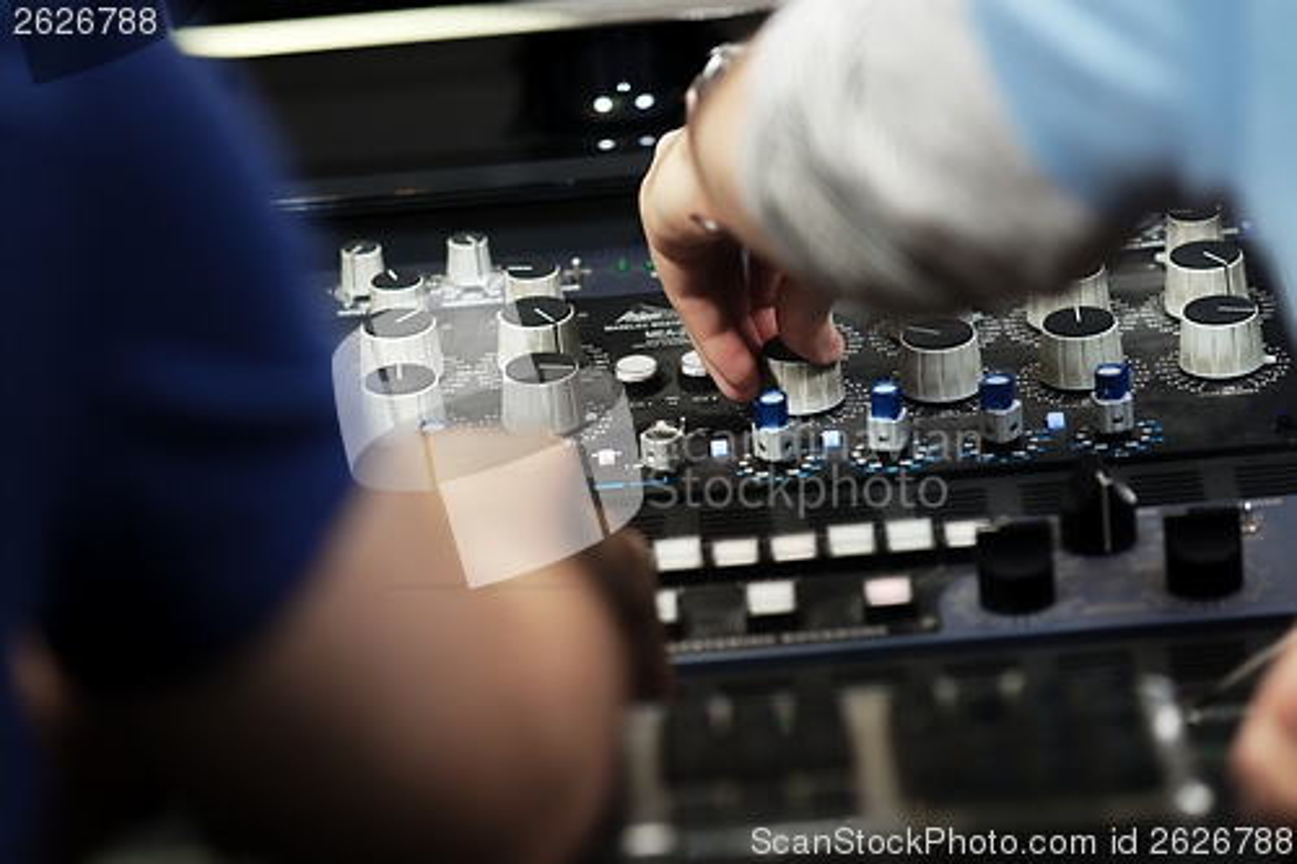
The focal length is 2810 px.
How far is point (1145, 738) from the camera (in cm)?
66.7
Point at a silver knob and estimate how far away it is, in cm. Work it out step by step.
Pixel: (1077, 346)
Opposite edges: (1046, 382), (1108, 312)
Apparent span = sqrt((1108 - 1046)^2 + (382 - 312)^2) = 94 px
Actual span ≈ 2.7 cm
Depth = focal length * actual span / apparent span = 2810 * 2.7 / 94 = 80.7 cm
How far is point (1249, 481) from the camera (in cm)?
76.1
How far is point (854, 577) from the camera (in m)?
0.74
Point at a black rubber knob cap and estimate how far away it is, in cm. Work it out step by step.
Pixel: (1098, 512)
Opposite edges: (1088, 457), (1103, 553)
Apparent span = sqrt((1103 - 1088)^2 + (553 - 457)^2) = 97 px
Actual span ≈ 2.5 cm
Depth = focal length * actual span / apparent span = 2810 * 2.5 / 97 = 72.4 cm
